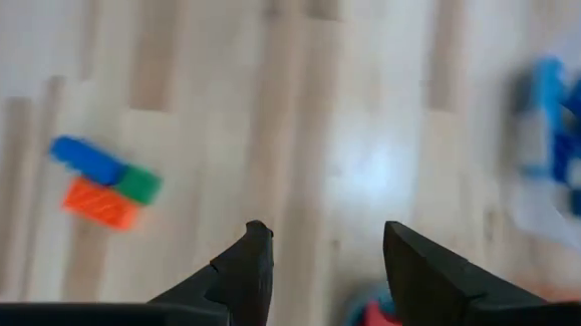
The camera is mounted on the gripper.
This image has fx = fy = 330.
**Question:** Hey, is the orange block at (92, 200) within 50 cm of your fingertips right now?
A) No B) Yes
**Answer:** B

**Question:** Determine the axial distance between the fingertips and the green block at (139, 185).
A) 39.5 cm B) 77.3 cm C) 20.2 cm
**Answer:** C

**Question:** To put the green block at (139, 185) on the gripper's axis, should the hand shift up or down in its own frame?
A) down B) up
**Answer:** A

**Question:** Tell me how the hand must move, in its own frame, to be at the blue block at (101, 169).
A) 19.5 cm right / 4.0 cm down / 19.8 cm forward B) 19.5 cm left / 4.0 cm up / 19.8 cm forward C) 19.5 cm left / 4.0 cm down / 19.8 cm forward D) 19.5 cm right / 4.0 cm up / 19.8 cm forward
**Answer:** C

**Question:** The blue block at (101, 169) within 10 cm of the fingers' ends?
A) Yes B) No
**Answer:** B

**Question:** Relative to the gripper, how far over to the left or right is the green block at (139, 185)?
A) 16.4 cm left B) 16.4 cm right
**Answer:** A

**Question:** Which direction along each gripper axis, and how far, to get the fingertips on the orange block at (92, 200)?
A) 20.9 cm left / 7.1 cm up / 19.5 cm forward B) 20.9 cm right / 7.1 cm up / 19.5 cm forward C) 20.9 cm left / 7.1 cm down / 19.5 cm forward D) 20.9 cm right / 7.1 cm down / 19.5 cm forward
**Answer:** C

